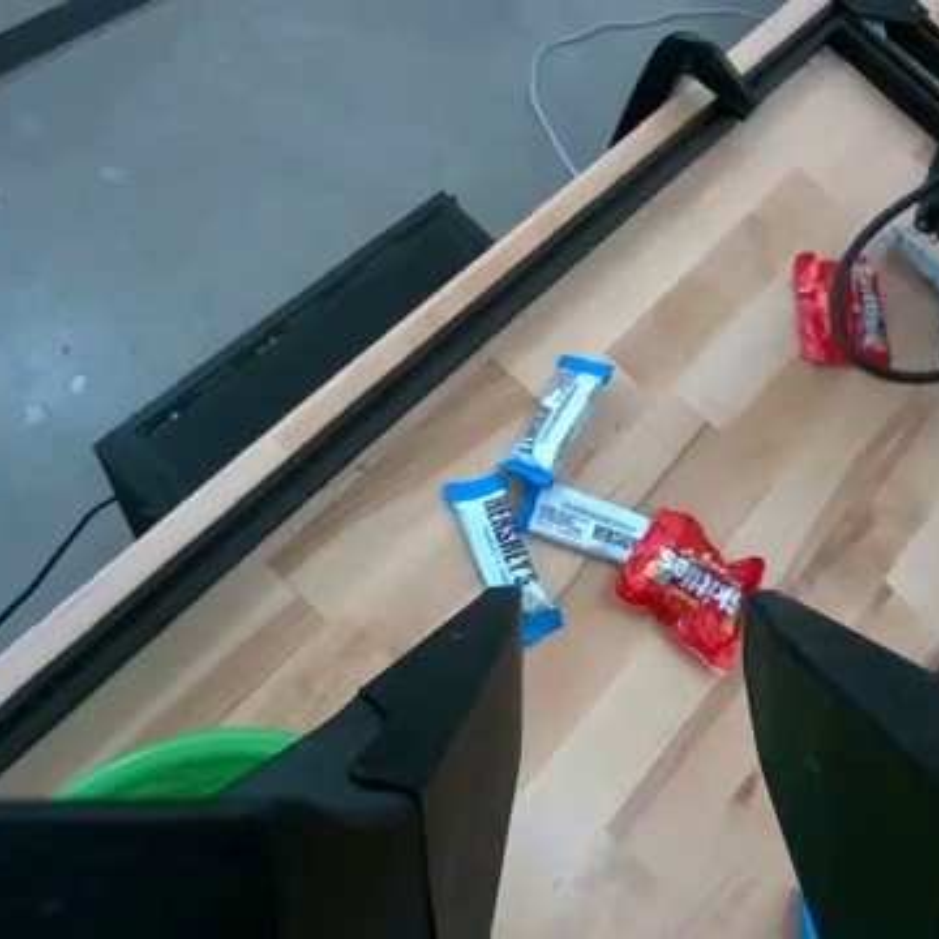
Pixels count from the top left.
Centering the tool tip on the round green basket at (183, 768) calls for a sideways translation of 13.7 centimetres left.
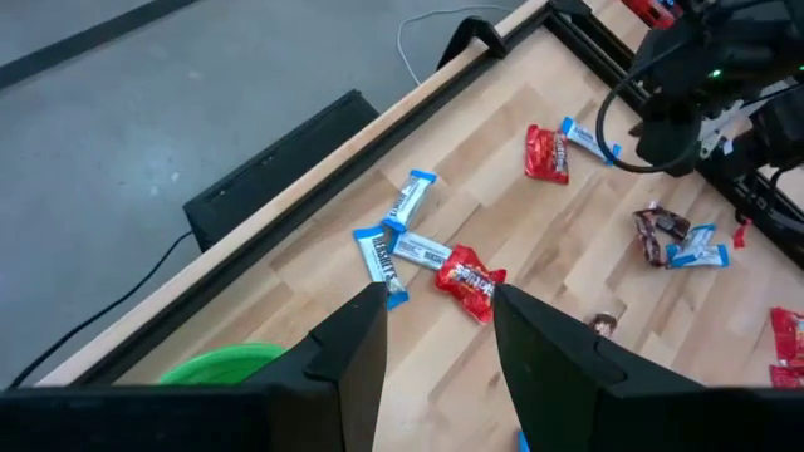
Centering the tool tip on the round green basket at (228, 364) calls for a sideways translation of 13.6 centimetres left.
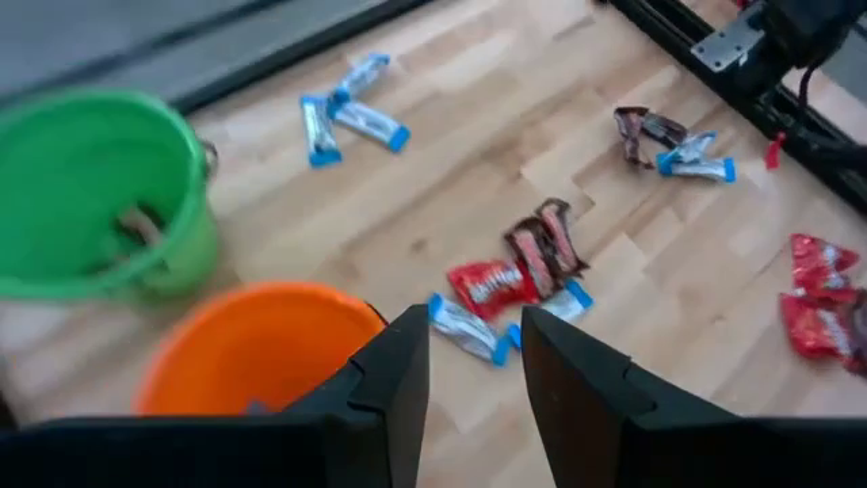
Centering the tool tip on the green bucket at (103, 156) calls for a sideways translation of 29.7 centimetres left.
